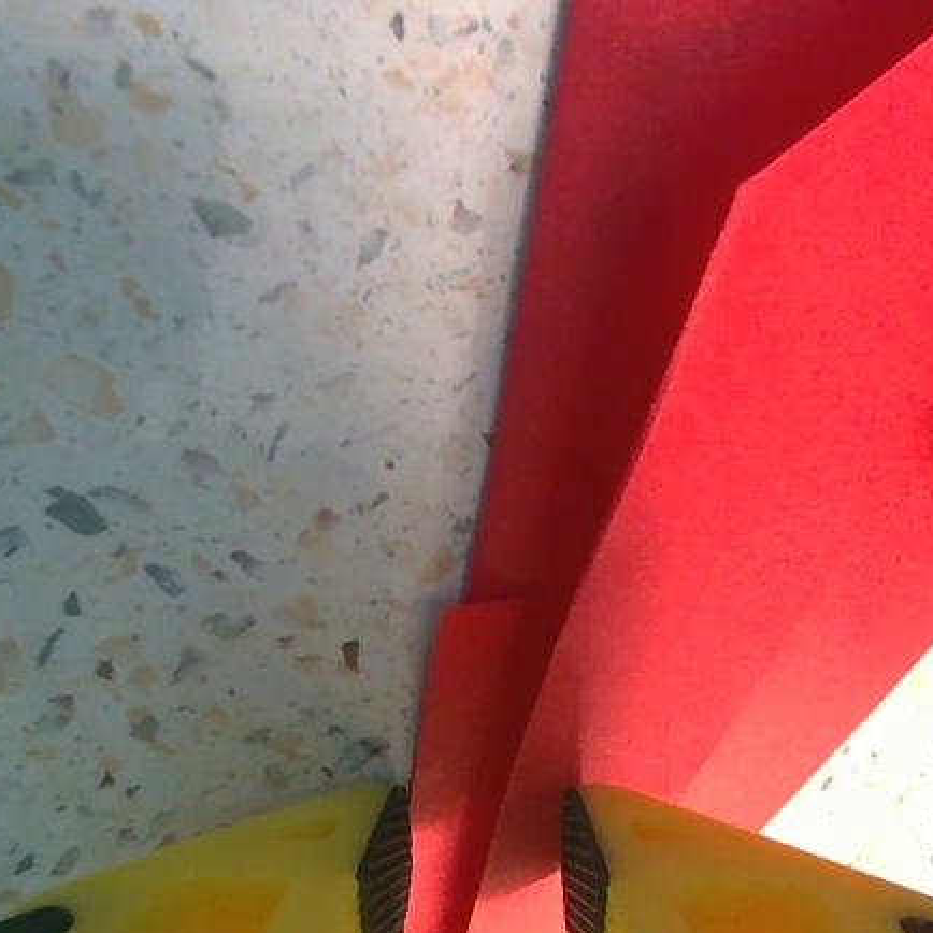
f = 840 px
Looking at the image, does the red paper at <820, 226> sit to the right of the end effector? yes
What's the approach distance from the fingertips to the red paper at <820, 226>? 2.3 centimetres more.
